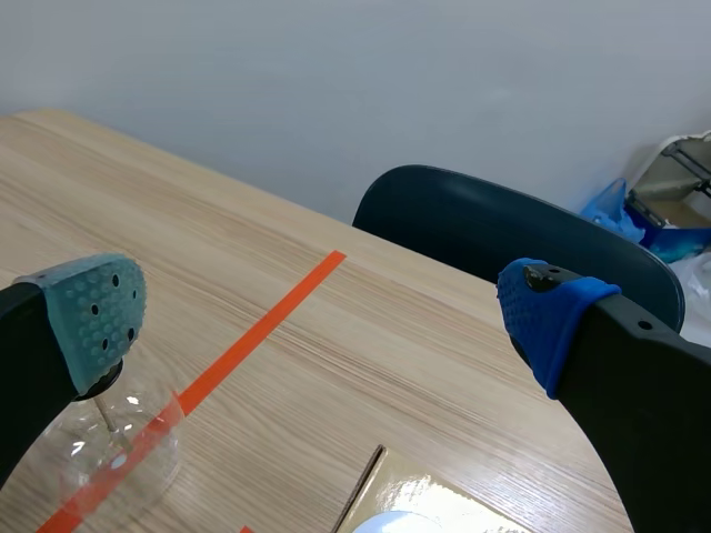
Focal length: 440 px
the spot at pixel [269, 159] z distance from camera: 43.8 in
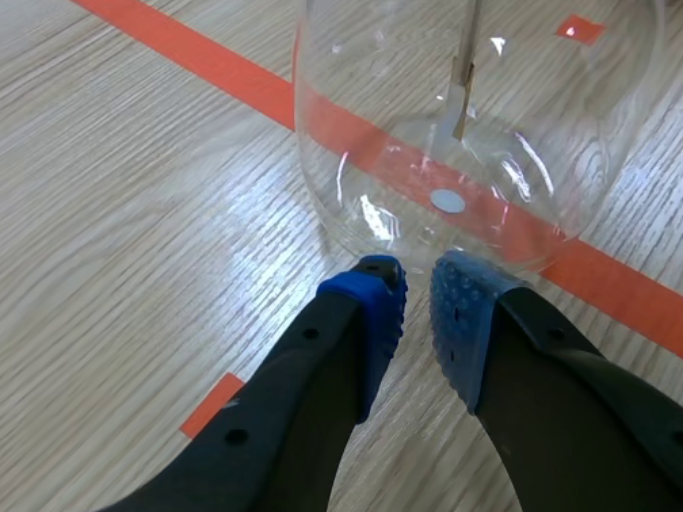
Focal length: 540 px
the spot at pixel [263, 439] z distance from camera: 3.3 in
